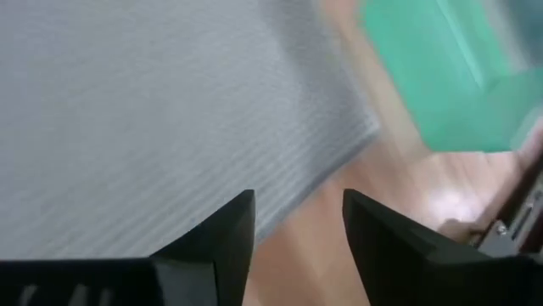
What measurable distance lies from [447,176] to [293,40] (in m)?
0.212

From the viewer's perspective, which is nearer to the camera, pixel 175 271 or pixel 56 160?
pixel 175 271

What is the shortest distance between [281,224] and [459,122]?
0.180 meters

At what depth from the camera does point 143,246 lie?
0.153 m

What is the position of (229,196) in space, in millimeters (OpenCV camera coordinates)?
(-30, 28, 179)

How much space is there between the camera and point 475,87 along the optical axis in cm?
21.3

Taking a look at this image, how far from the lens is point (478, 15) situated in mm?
377

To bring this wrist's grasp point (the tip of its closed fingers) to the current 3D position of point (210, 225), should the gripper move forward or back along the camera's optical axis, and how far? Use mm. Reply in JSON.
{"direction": "back", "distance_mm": 36}

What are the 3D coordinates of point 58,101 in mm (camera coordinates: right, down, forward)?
(-116, -28, 146)

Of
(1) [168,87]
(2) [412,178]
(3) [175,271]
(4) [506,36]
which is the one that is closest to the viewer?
(3) [175,271]

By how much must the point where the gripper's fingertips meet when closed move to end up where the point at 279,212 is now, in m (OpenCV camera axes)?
(-0.008, 0.023, 0.084)

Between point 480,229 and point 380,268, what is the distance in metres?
0.297

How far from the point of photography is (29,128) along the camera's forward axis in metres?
0.138

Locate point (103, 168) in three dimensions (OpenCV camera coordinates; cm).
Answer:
(-9.5, 0.8, 15.0)

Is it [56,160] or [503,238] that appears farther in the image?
[503,238]

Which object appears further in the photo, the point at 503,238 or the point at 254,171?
the point at 503,238

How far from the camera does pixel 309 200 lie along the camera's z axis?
0.676 feet

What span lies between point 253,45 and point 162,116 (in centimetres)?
8.7

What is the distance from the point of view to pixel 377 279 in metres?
0.078

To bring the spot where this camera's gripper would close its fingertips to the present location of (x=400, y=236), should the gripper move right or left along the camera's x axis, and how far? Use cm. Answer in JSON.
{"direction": "right", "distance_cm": 2.0}

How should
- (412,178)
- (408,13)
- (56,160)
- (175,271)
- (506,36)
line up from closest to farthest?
(175,271)
(56,160)
(408,13)
(412,178)
(506,36)

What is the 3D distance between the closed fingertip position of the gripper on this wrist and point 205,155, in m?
0.089

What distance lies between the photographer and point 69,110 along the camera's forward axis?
147mm

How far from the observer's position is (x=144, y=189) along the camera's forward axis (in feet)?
0.517

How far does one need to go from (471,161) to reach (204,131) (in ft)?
0.987

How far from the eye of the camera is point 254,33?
20.9cm
